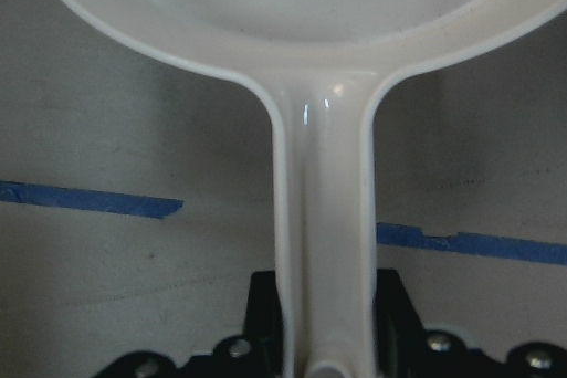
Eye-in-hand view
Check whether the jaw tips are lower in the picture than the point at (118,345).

no

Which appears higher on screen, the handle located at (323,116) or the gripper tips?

the handle located at (323,116)

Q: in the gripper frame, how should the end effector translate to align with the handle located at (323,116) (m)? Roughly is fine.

right 0.00 and up 0.06

